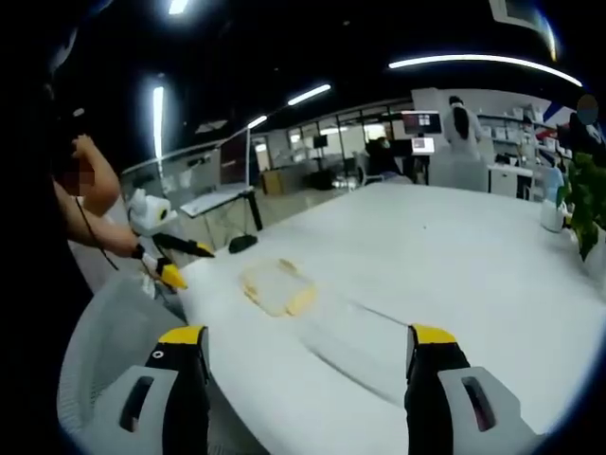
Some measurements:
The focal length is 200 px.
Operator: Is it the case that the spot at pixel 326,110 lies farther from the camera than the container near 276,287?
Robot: yes
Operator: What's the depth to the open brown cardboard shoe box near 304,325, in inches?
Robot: not in this picture
